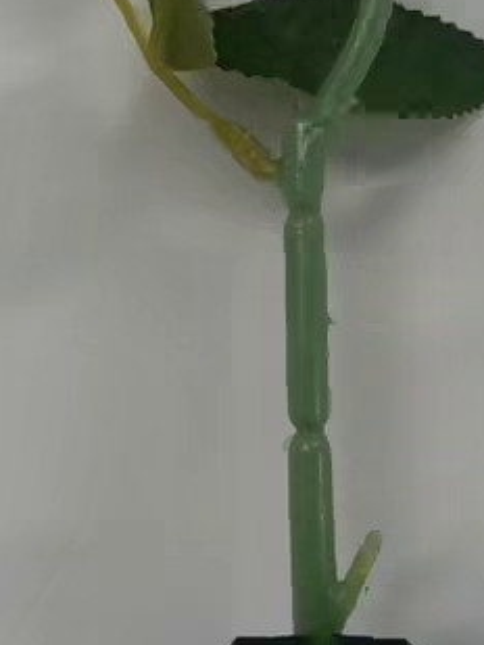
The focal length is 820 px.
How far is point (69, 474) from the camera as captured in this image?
135 millimetres

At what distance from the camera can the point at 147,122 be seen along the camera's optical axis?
13.7 centimetres

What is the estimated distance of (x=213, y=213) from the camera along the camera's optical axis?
0.447 feet

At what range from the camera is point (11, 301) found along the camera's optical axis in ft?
0.445

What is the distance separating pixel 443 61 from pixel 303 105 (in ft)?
0.080

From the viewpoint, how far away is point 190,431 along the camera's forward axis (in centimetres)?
13.5

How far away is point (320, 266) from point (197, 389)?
28mm

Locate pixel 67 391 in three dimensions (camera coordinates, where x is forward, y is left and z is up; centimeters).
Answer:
(13.5, 2.7, -1.1)

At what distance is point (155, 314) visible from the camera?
13.6cm

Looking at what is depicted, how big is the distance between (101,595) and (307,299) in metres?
0.057

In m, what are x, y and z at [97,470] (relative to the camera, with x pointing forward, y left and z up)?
(0.135, 0.023, -0.023)

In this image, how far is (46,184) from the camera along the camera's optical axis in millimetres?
136

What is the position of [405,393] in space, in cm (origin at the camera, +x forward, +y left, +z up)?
(13.6, -2.7, -1.2)

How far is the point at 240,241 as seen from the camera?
13.6 cm

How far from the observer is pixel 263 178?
0.443 ft

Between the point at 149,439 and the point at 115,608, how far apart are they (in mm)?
26
